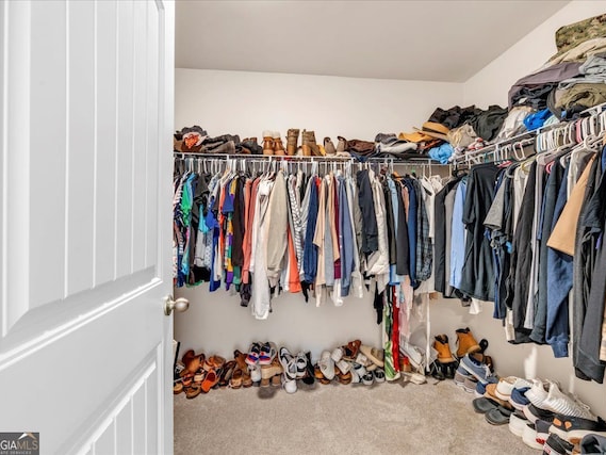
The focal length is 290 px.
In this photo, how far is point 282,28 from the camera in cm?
200

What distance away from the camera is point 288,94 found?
2.59 metres

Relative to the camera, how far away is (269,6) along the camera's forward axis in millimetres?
1797

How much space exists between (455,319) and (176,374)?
240cm

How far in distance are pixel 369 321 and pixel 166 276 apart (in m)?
2.15

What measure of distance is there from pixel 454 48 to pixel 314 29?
1089mm

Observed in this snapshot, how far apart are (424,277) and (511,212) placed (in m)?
0.72

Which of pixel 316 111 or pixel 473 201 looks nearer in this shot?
pixel 473 201

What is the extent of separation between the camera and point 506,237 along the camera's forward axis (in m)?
1.46

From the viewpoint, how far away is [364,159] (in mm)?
2321

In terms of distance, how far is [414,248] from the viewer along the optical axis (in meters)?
2.03

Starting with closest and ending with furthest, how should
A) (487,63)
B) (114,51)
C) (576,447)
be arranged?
(114,51) → (576,447) → (487,63)

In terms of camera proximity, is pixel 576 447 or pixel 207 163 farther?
pixel 207 163

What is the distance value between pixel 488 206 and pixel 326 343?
5.63 ft

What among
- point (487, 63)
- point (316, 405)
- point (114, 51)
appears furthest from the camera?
point (487, 63)

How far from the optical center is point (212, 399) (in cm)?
211

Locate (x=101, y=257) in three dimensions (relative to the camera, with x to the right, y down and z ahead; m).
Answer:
(-0.34, 0.05, 0.51)

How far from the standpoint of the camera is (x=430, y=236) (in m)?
2.03

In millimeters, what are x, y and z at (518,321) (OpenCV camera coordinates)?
(977, 425, 1294)

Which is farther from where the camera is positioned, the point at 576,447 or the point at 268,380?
the point at 268,380

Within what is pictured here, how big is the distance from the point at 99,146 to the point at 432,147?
2.34 meters

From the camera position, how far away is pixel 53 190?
1.30 feet

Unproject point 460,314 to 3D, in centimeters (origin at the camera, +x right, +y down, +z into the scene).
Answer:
(144, 79, 261)
